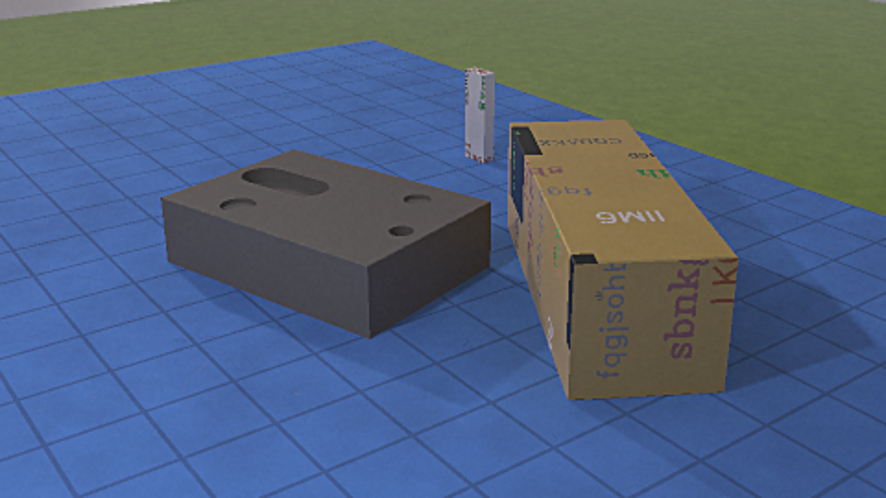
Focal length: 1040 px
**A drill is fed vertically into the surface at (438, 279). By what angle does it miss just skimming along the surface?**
0 degrees

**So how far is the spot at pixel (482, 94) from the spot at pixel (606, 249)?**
33.4 centimetres

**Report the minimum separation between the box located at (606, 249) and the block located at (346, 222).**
1.9 centimetres

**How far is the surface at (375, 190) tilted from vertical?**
90 degrees

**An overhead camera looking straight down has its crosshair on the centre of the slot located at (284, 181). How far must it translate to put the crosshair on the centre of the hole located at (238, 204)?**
4.6 centimetres

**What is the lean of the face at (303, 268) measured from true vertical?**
0 degrees

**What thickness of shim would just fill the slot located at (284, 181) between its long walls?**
2.8 centimetres

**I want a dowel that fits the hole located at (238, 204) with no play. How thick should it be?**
2.2 centimetres

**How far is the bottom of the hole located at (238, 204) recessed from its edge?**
0.3 centimetres

